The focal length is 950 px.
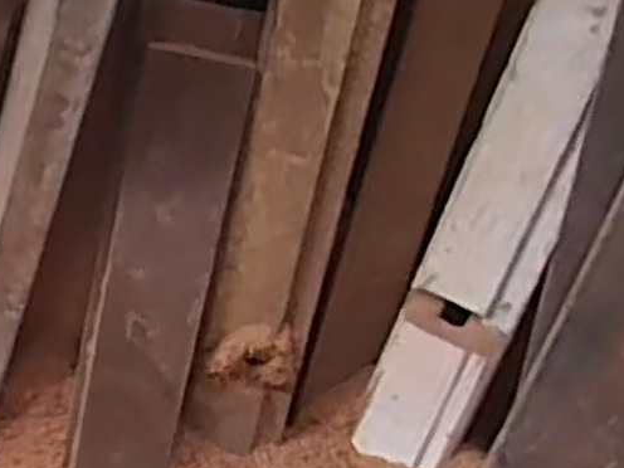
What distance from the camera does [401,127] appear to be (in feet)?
3.971

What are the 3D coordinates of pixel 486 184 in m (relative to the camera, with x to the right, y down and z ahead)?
(0.198, -0.056, 1.212)

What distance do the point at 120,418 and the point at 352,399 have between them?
1.028 feet

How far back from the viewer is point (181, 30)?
1.107 meters

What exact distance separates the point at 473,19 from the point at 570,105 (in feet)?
0.473

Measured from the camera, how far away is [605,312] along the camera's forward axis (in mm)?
1193

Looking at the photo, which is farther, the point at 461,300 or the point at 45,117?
the point at 461,300

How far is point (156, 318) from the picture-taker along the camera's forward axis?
1.180m

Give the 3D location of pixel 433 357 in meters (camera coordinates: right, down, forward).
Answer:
(0.148, 0.159, 1.259)

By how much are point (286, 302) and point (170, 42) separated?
1.151ft

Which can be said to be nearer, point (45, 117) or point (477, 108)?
point (45, 117)

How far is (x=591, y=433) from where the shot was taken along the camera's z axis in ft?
4.054

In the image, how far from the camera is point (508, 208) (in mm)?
1201

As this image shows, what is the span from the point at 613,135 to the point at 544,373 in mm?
289

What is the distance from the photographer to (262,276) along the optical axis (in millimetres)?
1202

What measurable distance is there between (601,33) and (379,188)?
0.951 feet

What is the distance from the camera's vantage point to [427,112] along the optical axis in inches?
47.25

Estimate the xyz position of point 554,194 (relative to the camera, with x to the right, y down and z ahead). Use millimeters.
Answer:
(266, -41, 1177)

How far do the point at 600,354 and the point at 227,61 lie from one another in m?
0.557

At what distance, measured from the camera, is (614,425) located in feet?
4.033
